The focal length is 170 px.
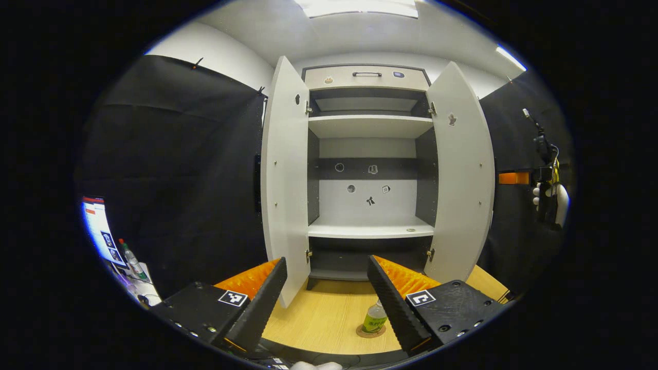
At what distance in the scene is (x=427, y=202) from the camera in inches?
22.45

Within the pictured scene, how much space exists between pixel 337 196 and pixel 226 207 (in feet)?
2.165

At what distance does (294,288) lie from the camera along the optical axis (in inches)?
14.91

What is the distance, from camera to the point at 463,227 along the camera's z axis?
308 millimetres

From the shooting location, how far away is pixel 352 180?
74.1 centimetres

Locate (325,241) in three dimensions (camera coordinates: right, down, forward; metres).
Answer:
(-0.034, 0.287, 0.756)

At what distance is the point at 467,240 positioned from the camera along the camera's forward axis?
282 mm

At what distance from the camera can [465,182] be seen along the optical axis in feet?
1.024

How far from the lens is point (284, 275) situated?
0.138 m

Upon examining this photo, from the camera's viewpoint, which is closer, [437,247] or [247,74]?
[437,247]

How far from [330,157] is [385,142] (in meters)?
0.267

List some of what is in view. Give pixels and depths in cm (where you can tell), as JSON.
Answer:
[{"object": "round coaster", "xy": [361, 333]}, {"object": "bottle", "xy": [128, 256]}, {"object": "white cabinet", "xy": [370, 126], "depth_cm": 56.3}]

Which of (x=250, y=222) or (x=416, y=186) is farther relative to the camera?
(x=250, y=222)

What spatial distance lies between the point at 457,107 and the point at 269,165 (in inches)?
19.01

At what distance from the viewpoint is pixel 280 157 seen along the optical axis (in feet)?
1.084

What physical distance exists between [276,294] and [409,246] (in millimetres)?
759

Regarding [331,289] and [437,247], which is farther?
[331,289]

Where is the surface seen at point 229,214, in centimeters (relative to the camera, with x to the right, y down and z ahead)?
(-61.9, 17.8, 85.6)
